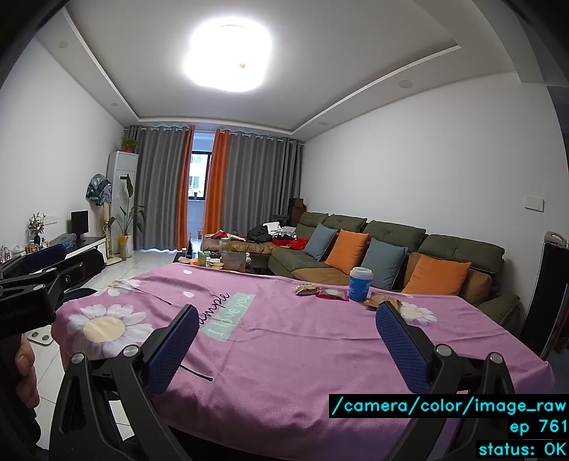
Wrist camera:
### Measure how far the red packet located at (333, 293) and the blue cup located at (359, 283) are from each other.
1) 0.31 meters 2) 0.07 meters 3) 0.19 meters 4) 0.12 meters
2

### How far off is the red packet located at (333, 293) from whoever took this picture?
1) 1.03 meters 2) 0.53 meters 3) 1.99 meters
2

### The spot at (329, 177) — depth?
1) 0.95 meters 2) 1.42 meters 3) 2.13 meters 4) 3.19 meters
4

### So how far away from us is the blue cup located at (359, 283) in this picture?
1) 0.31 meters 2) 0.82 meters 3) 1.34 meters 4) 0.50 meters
4

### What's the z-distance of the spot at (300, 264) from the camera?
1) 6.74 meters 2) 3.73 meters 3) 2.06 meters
3

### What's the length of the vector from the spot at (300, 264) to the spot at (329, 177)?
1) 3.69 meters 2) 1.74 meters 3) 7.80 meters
2

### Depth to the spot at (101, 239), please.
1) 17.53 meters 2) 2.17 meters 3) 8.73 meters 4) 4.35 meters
2

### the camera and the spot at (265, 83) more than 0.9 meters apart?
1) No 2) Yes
2

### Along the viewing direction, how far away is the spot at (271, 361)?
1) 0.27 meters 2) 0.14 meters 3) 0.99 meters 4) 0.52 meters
1

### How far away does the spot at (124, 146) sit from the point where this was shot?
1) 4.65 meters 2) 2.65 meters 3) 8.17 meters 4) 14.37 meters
2

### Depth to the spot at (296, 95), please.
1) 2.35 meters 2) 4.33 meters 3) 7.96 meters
1

